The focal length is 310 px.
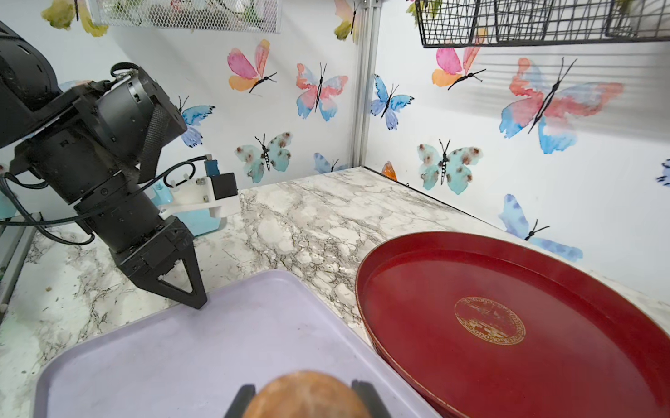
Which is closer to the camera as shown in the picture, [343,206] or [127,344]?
[127,344]

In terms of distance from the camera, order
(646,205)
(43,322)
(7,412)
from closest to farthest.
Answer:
1. (7,412)
2. (43,322)
3. (646,205)

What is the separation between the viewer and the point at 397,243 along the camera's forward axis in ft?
1.497

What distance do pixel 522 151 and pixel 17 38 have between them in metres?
0.653

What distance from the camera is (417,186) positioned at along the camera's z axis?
75.7cm

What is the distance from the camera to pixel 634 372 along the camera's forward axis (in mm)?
315

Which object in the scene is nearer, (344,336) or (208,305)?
(344,336)

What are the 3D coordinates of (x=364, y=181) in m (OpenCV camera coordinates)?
(0.067, -0.058, 0.746)

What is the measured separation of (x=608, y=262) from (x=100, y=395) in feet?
2.127

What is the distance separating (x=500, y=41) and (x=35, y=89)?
1.677 feet

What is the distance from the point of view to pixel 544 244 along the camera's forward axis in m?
0.549

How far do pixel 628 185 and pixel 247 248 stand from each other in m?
0.533

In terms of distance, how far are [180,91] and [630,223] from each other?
760 millimetres

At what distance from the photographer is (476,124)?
0.624 metres

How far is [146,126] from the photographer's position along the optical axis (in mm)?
226

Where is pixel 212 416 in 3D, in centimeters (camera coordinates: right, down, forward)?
(-10.1, 16.0, 22.9)

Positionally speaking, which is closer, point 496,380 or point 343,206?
point 496,380

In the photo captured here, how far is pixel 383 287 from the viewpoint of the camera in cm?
39.7

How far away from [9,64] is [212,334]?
25.8 centimetres

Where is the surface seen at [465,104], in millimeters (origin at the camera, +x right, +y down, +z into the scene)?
(245, -184, 638)

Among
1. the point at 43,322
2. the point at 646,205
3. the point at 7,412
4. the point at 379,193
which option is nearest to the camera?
the point at 7,412

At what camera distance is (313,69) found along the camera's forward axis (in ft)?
2.456

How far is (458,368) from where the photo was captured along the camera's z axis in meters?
0.298
